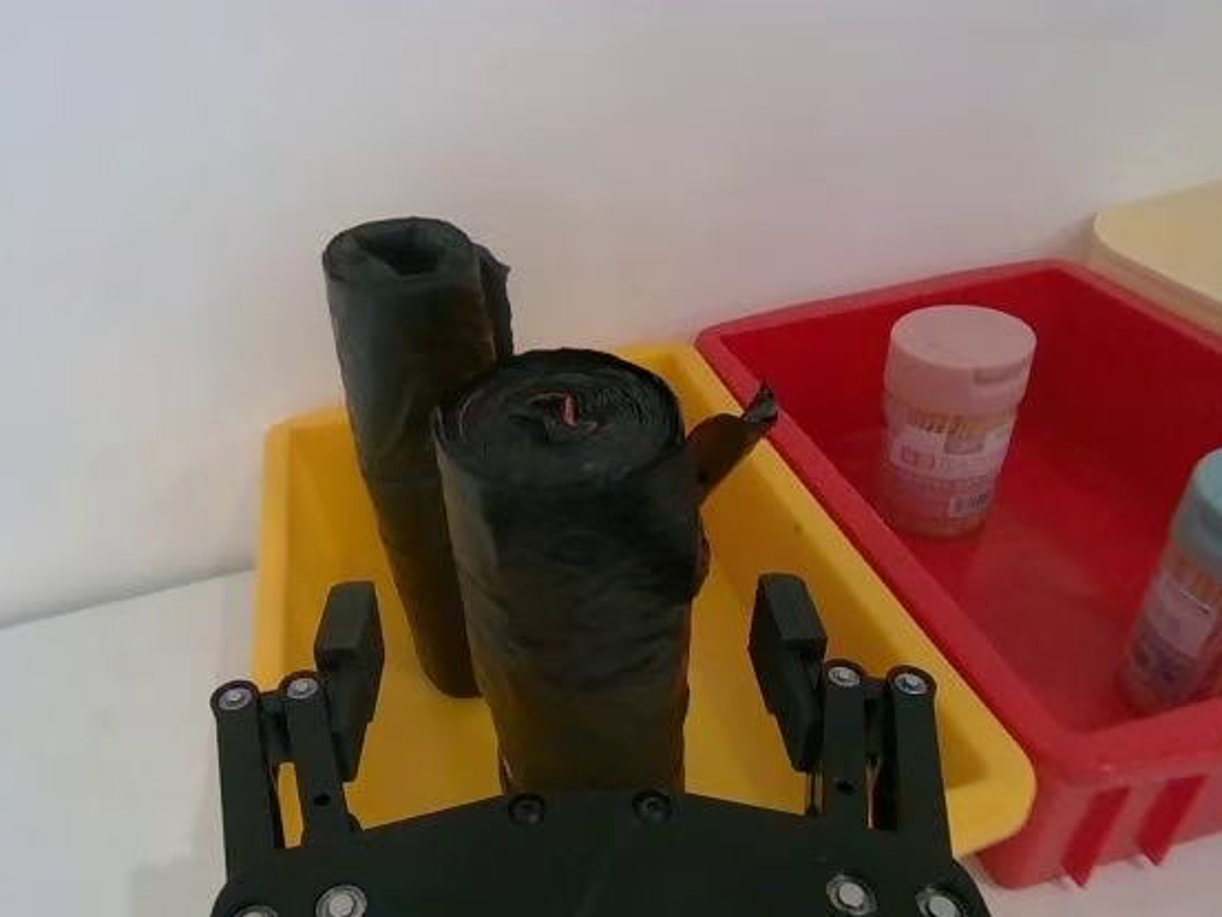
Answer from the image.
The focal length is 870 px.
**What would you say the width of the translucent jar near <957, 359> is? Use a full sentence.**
The translucent jar near <957, 359> has a width of 4.6 cm.

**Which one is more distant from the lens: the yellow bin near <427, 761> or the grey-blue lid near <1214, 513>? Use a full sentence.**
Between the yellow bin near <427, 761> and the grey-blue lid near <1214, 513>, the object deeper in the scene is the yellow bin.

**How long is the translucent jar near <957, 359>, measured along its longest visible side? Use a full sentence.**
The longest visible dimension of the translucent jar near <957, 359> is 9.2 cm.

